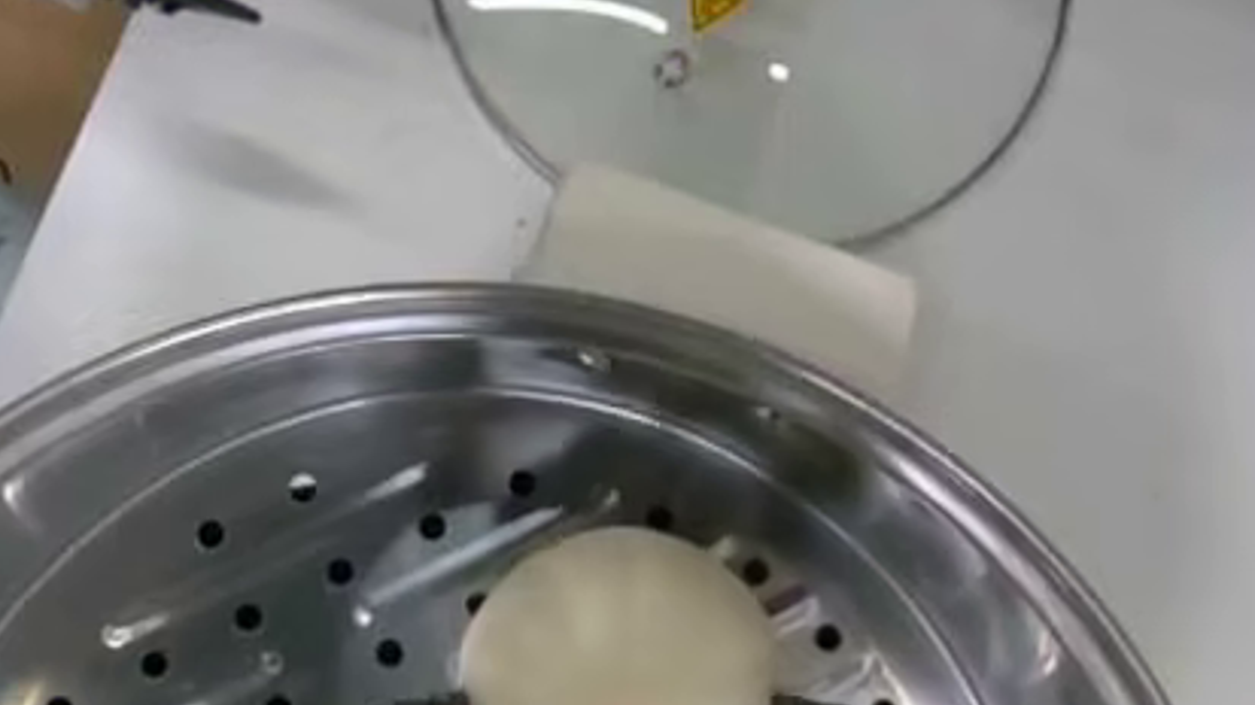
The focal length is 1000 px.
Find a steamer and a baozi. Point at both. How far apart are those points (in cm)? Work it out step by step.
Steamer: at (1013, 618), depth ≈ 20.1 cm
Baozi: at (615, 663), depth ≈ 22.7 cm
Offset in the image plane ≈ 8.1 cm
Depth offset = 22.7 - 20.1 = 2.6 cm
Distance = sqrt(offset in the image plane^2 + depth offset^2) = sqrt(8.1^2 + 2.6^2) = 8.5 cm
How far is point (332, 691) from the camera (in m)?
0.239
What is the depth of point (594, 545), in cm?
23.6
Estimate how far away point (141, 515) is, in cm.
23.8
